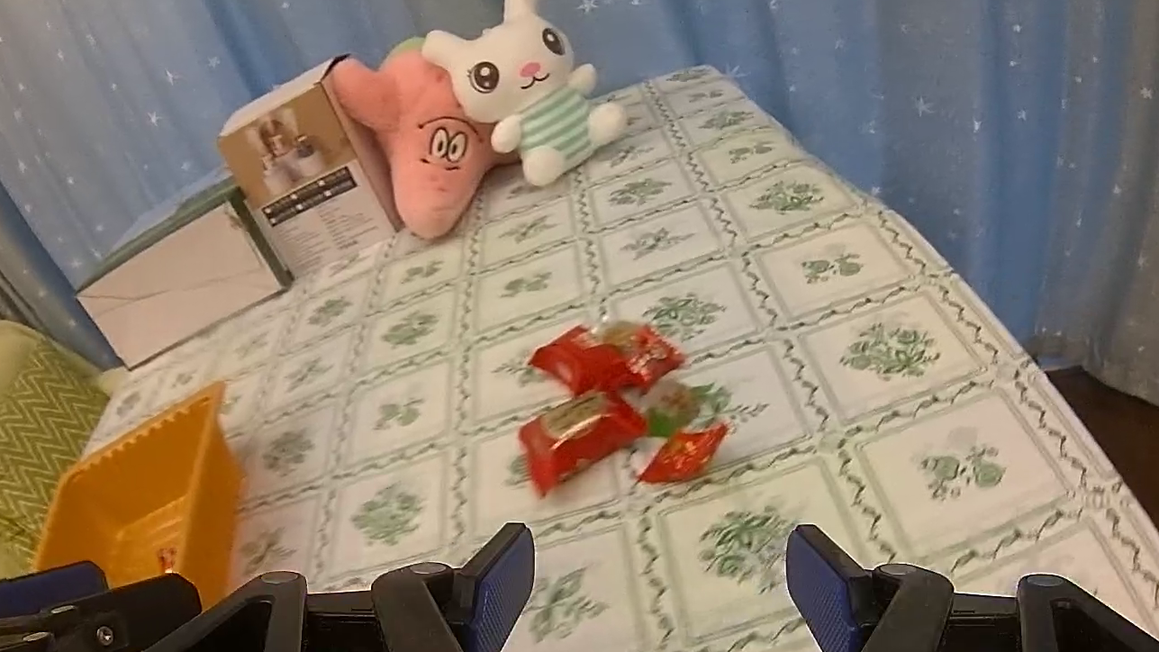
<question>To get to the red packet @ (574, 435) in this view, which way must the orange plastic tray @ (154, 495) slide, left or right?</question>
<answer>right</answer>
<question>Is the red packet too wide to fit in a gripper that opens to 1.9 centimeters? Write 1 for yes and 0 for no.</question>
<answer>1</answer>
